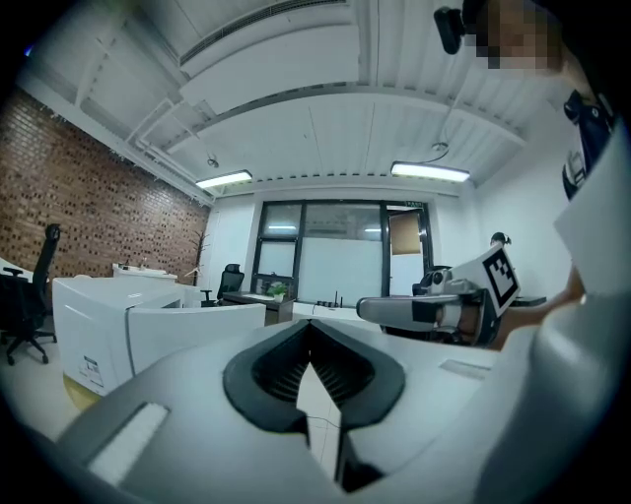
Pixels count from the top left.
Estimate the true distance between the point at (330, 114) and the point at (333, 268). Use metres. A rough figure will do. Format: JSON

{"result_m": 2.4}

Distance from camera to the point at (330, 114): does it exceed 0.68 metres? Format: JSON

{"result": true}

Depth-wise, how much farther is the point at (345, 297) than the point at (428, 145) in metres? A rough figure will do. Format: JSON

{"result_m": 1.1}

Find the distance between the point at (345, 297) and the point at (427, 164). Use metres. A rough figure will do. Format: JSON

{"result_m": 2.5}

What's the camera depth reading for the point at (333, 268) in metres? A rough figure will do. Format: JSON

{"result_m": 2.8}

Find how much deeper the point at (427, 164) is than the point at (357, 355) in this image. Use metres. A rough figure will do. Format: JSON

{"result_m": 1.4}

How far off is the point at (222, 168) from whoever took this picture in metres? A rough figure will do. Format: JSON

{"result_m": 2.4}

